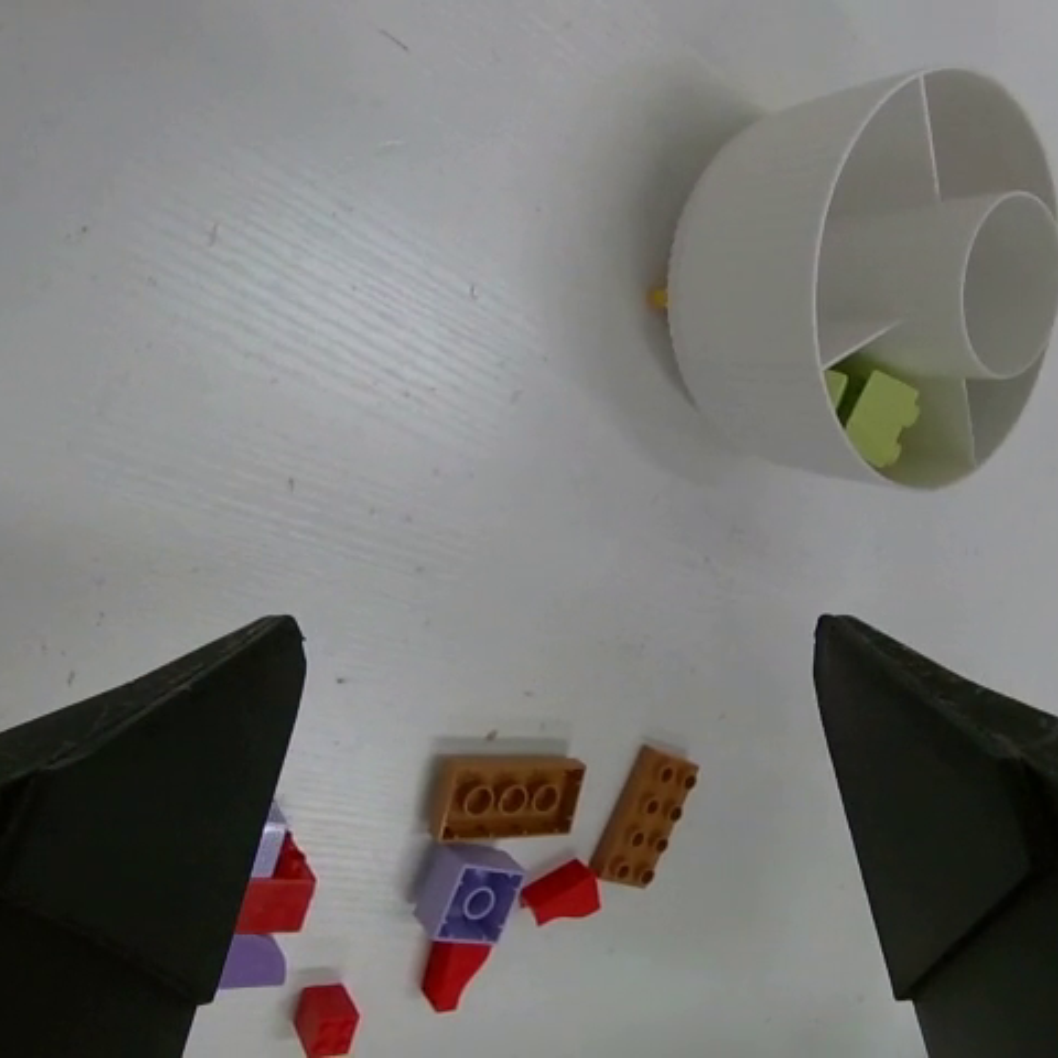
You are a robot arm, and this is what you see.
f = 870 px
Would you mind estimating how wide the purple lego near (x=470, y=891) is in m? Around 0.037 meters
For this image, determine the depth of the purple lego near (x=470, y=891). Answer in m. Around 0.334 meters
